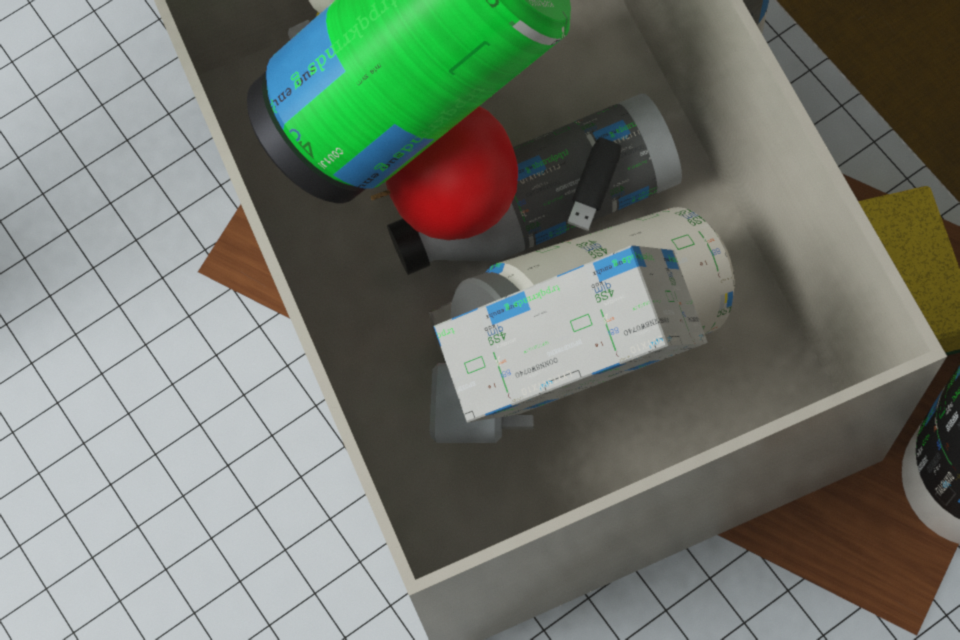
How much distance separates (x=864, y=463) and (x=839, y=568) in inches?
2.23

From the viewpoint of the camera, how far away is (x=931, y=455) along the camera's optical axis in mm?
851

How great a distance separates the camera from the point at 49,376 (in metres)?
0.968

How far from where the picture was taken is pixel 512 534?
3.015ft

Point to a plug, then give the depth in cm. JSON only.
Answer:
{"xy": [594, 182], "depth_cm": 92.2}

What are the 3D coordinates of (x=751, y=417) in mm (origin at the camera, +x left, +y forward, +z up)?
(-147, 935, -53)

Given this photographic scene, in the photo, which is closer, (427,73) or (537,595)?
(427,73)

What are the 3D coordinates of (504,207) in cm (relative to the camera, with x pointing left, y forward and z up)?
(-1.3, 88.5, 5.8)

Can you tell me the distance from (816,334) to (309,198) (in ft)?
0.974

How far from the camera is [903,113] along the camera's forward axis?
169.9cm

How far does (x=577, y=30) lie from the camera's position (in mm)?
1023

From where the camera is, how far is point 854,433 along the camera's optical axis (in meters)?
0.832

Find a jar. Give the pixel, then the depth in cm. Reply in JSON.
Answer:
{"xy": [389, 83], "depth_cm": 78.9}

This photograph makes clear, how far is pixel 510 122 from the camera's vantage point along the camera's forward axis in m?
1.004

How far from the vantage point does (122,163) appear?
3.320 feet

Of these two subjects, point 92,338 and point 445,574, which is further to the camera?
point 92,338

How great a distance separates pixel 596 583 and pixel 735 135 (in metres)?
0.248

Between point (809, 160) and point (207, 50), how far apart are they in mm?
374

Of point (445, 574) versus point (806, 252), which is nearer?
point (445, 574)
